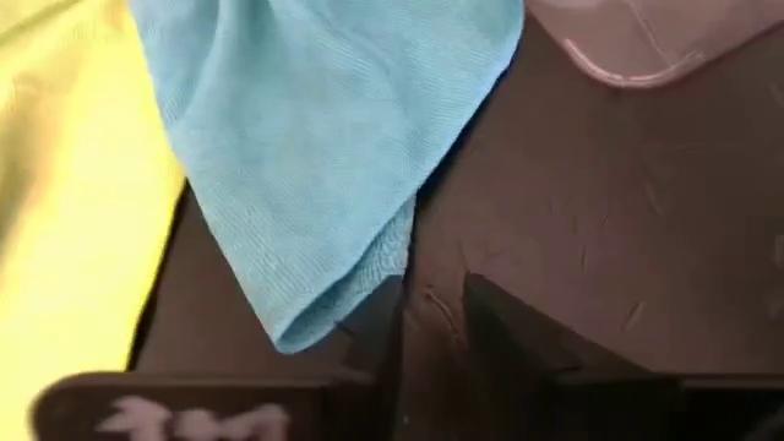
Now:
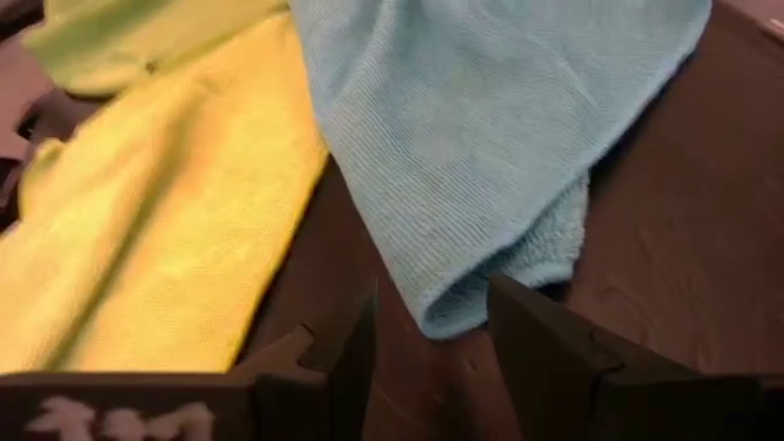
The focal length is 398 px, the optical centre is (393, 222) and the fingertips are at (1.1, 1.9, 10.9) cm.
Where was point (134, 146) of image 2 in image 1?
out of view
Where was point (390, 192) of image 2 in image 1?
[243, 227]
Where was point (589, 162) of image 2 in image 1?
[414, 189]
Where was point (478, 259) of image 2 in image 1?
[317, 293]
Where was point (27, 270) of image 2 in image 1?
out of view
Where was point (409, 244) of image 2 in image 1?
[262, 279]
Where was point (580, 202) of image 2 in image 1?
[404, 229]
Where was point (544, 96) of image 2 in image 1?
[380, 117]
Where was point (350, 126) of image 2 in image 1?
[200, 153]
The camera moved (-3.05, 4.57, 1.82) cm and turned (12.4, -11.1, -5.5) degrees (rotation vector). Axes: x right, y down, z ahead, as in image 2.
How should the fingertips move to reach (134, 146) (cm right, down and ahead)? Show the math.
Match in image 1: out of view, so can't triangulate
Depth by eye ≈ 23.1 cm
Right of the camera ≈ -15.2 cm
Down from the camera ≈ -4.5 cm
From the fingertips = (right, down, depth) − fingertips = (-15.2, -4.5, 23.1) − (1.1, 1.9, 10.9) = (-16.3, -6.4, 12.2) cm
Would the fingertips close on that exact spot? no
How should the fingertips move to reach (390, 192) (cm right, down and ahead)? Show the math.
Match in image 1: (243, 227)
Lens distortion: small
Corrected for the turn = (243, 227) rotated by (-12.4, 11.1, 5.5) degrees = (320, 302)
Shift in y = 302 − 192 = 110 px
Pixels from centre = 302 − 222 = 80 px
Depth = (focal length × move down − pixels from centre × move ahead) ÷ shift = (398 × 4.57 − 80 × 1.82) ÷ 110 = (1818.86 − 145.6) ÷ 110 = 1673.26 ÷ 110 = 15.2 cm
Right of the camera = (x − centre x) × depth ÷ focal length = (390 − 393) × 15.2 ÷ 398 = -0.1 cm
Down from the camera = (y − centre y) × depth ÷ focal length = (192 − 222) × 15.2 ÷ 398 = -1.1 cm
From the fingertips = (right, down, depth) − fingertips = (-0.1, -1.1, 15.2) − (1.1, 1.9, 10.9) = (-1.2, -3.0, 4.3) cm
Would the fingertips close on that exact spot? no
